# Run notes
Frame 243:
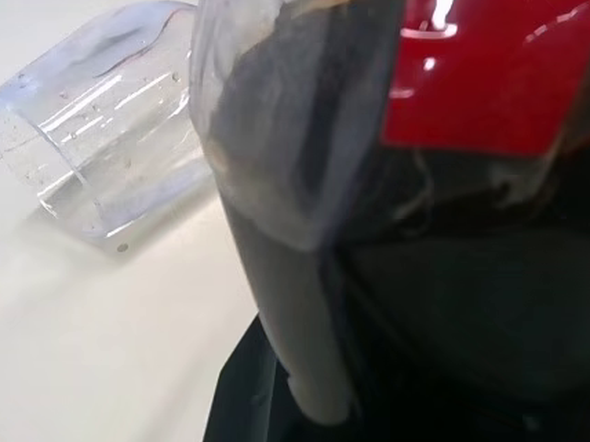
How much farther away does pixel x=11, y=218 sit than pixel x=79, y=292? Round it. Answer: 0.04 meters
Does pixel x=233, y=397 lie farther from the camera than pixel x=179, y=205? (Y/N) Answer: N
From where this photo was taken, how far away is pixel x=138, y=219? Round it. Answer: 0.22 meters
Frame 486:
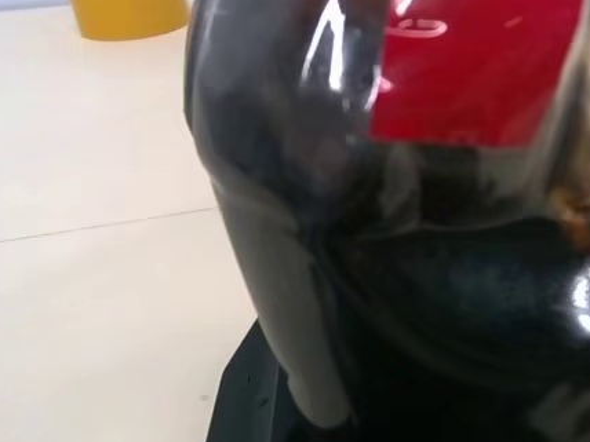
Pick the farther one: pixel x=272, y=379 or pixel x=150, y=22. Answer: Pixel x=150, y=22
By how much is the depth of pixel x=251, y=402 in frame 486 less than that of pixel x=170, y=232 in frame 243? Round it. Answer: 0.15 meters
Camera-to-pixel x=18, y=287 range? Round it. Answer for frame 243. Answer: 0.21 meters
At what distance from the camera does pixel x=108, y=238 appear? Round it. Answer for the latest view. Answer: 0.21 meters
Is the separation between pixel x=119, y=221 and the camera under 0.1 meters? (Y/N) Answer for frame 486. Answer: N
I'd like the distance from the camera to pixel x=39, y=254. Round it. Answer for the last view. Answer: 0.21 meters
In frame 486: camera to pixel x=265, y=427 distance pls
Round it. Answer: 0.06 meters
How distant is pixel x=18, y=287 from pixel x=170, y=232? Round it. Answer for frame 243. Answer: 0.06 meters
